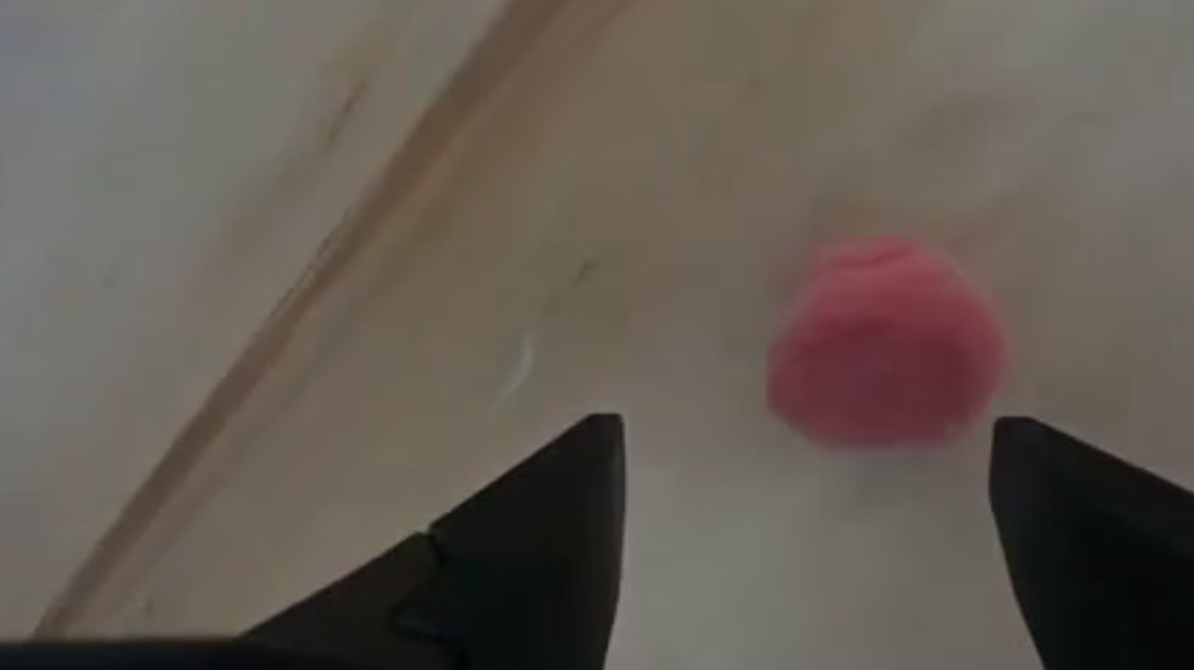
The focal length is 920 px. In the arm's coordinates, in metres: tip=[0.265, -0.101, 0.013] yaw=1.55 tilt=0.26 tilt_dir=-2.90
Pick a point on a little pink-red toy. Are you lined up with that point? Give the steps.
Little pink-red toy: pixel (894, 350)
Spot straight below the gripper: (810, 443)
Offset right in the image ≈ 0.010 m
Offset up in the image ≈ 0.013 m
Image right, in the arm's axes = (cos(yaw), sin(yaw)) = (cos(1.55), sin(1.55)) = (0.021, 1.000)
Image up, in the arm's axes = (-sin(yaw), cos(yaw)) = (-1.000, 0.021)
Move = offset right × image right + offset up × image up = 0.010 × (0.021, 1.000) + 0.013 × (-1.000, 0.021) = (-0.013, 0.010) m
Target = tip + move = (0.265, -0.101) + (-0.013, 0.010) = (0.252, -0.091) m
Length of the move = √((-0.013)² + 0.010²) = 0.016 m
Lined up (within 0.02 m)? 0.016 < 0.02, so yes
